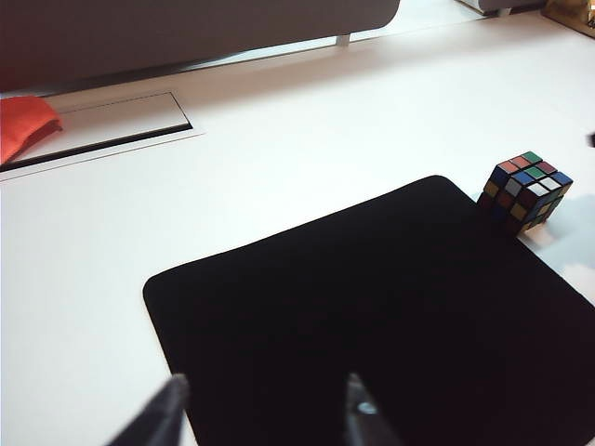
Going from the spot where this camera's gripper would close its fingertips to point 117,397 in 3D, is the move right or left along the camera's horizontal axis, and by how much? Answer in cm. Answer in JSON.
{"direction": "left", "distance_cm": 12.9}

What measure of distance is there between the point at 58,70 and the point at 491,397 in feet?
1.974

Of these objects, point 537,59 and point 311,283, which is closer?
point 311,283

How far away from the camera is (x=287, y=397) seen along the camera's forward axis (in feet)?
1.048

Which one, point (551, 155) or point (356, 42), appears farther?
point (356, 42)

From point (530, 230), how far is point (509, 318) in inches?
5.07

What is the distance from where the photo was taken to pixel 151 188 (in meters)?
0.464

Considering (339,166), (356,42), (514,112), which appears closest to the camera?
(339,166)

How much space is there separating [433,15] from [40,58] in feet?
2.355

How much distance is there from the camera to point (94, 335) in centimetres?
34.3

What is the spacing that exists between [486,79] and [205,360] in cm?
62.5

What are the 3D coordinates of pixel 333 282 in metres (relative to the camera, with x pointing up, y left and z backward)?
(-0.055, -0.026, -0.393)

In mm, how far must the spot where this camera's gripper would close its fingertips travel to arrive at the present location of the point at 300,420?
239

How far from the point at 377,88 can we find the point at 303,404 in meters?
0.490

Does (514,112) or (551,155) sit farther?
(514,112)

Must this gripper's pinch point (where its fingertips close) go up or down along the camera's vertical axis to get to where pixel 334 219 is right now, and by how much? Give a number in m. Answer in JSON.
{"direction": "up", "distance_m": 0.043}

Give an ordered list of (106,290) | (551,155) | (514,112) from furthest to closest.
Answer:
1. (514,112)
2. (551,155)
3. (106,290)

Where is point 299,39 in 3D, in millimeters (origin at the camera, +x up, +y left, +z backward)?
(295, 9, -677)

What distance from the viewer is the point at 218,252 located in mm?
411

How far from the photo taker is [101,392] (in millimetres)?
314

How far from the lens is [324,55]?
2.330 feet

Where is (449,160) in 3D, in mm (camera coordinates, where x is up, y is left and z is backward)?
(82, -184, -540)

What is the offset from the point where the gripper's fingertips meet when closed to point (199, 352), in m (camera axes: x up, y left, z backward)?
(-0.065, 0.075, -0.243)

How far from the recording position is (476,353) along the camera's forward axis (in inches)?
14.02

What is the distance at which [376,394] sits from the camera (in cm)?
32.6

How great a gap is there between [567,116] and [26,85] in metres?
0.751

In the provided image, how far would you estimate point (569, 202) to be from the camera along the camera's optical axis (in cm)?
50.3
